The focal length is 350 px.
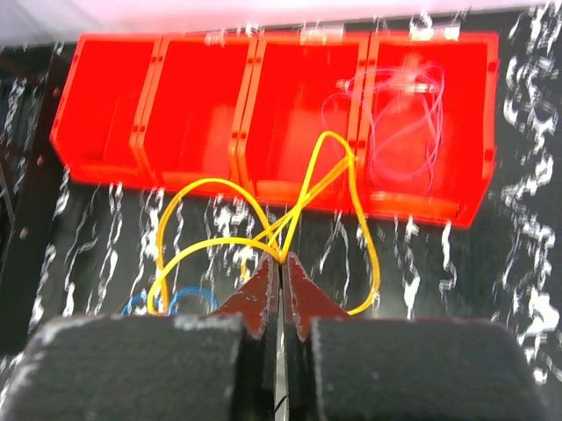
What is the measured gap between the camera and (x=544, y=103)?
378mm

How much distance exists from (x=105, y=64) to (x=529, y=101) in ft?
1.740

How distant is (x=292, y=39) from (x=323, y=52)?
37 millimetres

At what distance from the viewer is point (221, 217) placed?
1.407 ft

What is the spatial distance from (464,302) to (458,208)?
10.1 cm

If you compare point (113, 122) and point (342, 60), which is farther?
point (113, 122)

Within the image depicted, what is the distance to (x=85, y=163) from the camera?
432mm

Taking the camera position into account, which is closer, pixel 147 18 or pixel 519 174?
pixel 519 174

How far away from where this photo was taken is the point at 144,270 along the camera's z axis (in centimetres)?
43.6

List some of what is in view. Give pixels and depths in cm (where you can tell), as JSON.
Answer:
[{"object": "pale purplish cable", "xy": [404, 118]}, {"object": "red bins", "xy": [202, 106], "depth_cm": 46.3}, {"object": "yellow cable", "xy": [219, 241]}]

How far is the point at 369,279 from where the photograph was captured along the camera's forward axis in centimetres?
37.9

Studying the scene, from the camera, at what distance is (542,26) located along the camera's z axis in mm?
396

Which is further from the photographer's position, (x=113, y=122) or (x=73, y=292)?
(x=113, y=122)

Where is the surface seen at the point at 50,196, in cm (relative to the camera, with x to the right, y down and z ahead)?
(-30.9, -2.4, 45.0)

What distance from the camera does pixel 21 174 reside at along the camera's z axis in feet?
1.651

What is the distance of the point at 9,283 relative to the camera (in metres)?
0.401

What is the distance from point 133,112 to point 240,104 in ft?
0.671

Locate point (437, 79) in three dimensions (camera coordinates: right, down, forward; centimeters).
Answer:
(17.4, -15.3, 38.7)
